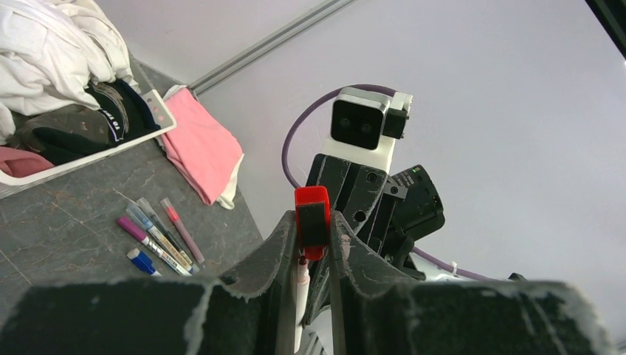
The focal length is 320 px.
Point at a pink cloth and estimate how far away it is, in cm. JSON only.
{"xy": [22, 163], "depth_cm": 24.7}
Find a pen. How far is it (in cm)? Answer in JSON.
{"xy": [166, 203], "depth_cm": 50.5}
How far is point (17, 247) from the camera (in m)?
0.290
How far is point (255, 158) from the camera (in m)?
0.858
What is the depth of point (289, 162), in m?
0.844
